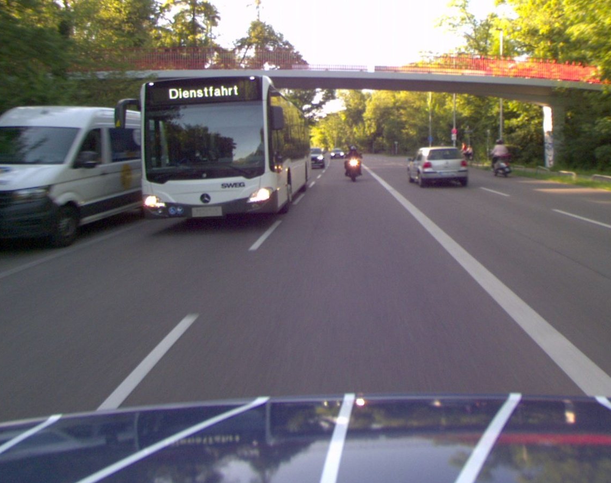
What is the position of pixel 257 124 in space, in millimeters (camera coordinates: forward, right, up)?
(9193, -874, 2231)

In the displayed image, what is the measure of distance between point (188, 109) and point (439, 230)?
5246mm

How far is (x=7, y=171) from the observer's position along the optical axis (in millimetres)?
8639

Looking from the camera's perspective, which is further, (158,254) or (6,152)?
(6,152)

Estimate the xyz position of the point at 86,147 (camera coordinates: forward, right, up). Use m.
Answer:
(9.46, -4.06, 1.81)

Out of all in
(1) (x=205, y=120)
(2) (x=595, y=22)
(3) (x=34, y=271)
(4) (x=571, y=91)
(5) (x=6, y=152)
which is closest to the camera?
(3) (x=34, y=271)

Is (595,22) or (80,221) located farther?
(595,22)

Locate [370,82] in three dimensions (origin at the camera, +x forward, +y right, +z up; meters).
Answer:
(27.52, 3.90, 9.34)

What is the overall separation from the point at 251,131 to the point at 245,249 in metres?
2.33

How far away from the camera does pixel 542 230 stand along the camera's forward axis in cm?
861

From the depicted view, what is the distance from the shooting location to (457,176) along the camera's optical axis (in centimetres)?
1472

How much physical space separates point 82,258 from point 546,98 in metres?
28.5

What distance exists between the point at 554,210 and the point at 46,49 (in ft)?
38.9

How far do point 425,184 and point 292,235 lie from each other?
812cm

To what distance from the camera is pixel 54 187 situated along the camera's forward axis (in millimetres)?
8479

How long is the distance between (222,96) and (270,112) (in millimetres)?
969

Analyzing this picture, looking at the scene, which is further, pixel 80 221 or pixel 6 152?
pixel 6 152

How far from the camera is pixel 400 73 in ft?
87.7

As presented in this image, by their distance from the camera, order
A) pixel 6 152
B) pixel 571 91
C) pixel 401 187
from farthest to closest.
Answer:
pixel 571 91, pixel 401 187, pixel 6 152

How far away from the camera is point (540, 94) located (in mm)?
28057

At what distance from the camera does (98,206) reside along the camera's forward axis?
9.94 meters

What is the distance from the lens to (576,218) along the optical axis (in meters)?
9.80

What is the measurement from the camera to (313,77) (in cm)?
2691
